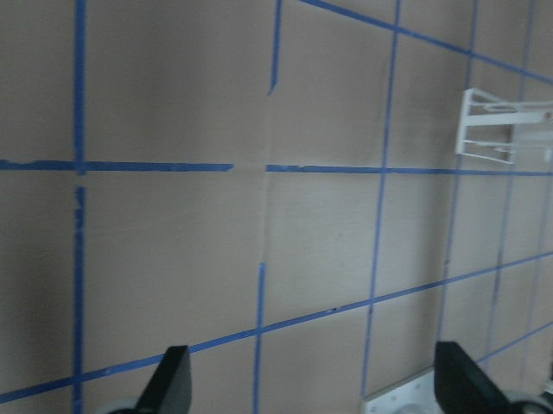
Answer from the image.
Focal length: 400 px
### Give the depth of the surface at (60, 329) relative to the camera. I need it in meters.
0.432

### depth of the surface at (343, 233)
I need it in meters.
0.696

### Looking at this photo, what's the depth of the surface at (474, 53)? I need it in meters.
0.830

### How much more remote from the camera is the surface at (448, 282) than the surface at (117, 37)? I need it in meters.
0.445

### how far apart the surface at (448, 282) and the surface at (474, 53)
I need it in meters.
0.491

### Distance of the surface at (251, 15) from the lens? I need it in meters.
0.530

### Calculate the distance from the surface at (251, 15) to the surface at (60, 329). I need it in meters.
0.446

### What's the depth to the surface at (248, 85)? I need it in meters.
0.541

